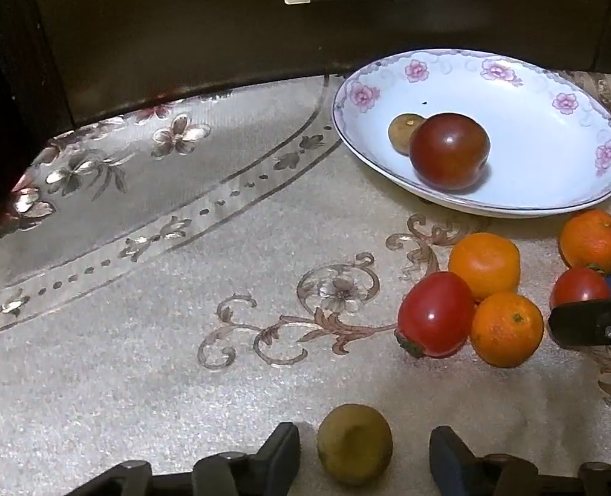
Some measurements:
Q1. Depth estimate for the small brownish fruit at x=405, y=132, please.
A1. Along the camera's viewing axis, the small brownish fruit at x=405, y=132 is 0.249 m out.

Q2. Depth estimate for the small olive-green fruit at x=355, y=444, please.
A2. Along the camera's viewing axis, the small olive-green fruit at x=355, y=444 is 0.138 m out.

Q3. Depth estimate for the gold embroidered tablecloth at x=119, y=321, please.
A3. Along the camera's viewing axis, the gold embroidered tablecloth at x=119, y=321 is 0.205 m out.

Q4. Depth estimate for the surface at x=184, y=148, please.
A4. Along the camera's viewing axis, the surface at x=184, y=148 is 0.298 m out.

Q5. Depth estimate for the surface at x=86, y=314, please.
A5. Along the camera's viewing axis, the surface at x=86, y=314 is 0.209 m out.

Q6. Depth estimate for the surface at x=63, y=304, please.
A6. Along the camera's viewing axis, the surface at x=63, y=304 is 0.214 m out.

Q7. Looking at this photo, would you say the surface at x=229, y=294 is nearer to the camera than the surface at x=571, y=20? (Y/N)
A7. Y

